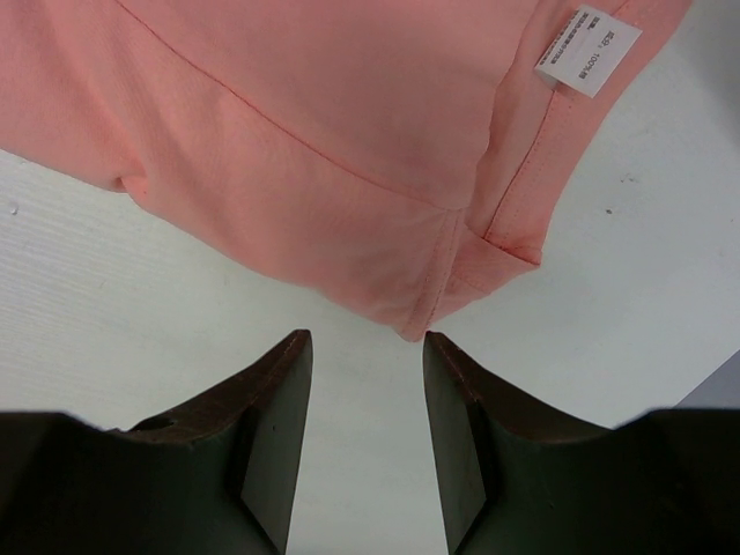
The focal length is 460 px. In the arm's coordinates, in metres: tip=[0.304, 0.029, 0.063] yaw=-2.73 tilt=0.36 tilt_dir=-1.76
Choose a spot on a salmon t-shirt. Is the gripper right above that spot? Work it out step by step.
Salmon t-shirt: at (376, 153)
Spot straight below the gripper: (346, 275)
Gap right in the image ≈ 0.015 m
Gap up in the image ≈ 0.045 m
Image right, in the arm's axes = (cos(yaw), sin(yaw)) = (cos(-2.73), sin(-2.73)) = (-0.916, -0.400)
Image up, in the arm's axes = (-sin(yaw), cos(yaw)) = (0.400, -0.916)
Move = gap right × image right + gap up × image up = 0.015 × (-0.916, -0.400) + 0.045 × (0.400, -0.916) = (0.004, -0.047) m
Goal = tip + move = (0.304, 0.029) + (0.004, -0.047) = (0.308, -0.018) m
Length of the move = √(0.004² + (-0.047)²) = 0.047 m
Lined up (within 0.02 m)? 0.047 ≥ 0.02, so no
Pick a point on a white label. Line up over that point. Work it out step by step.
White label: at (594, 41)
Spot straight below the gripper: (346, 275)
Gap right in the image ≈ 0.095 m
Gap up in the image ≈ 0.081 m
Image right, in the arm's axes = (cos(yaw), sin(yaw)) = (cos(-2.73), sin(-2.73)) = (-0.916, -0.400)
Image up, in the arm's axes = (-sin(yaw), cos(yaw)) = (0.400, -0.916)
Move = gap right × image right + gap up × image up = 0.095 × (-0.916, -0.400) + 0.081 × (0.400, -0.916) = (-0.055, -0.112) m
Goal = tip + move = (0.304, 0.029) + (-0.055, -0.112) = (0.249, -0.083) m
Length of the move = √((-0.055)² + (-0.112)²) = 0.125 m
Lined up before moving (within 0.02 m)? 0.125 ≥ 0.02, so no
